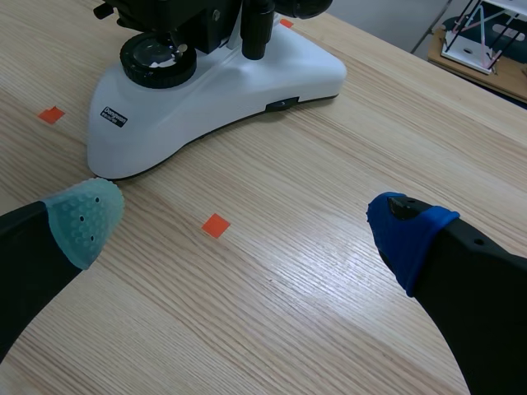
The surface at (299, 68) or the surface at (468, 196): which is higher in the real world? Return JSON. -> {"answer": "surface at (299, 68)"}
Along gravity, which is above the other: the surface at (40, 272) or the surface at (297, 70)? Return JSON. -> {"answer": "surface at (40, 272)"}
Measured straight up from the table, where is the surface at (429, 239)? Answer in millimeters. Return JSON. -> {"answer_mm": 208}
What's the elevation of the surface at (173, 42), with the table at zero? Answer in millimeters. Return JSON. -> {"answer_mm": 97}
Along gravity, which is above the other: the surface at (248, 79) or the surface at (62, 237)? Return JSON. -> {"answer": "surface at (62, 237)"}
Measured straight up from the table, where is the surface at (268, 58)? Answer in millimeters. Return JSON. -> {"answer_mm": 55}
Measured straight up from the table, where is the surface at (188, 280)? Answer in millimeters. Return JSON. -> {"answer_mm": 0}
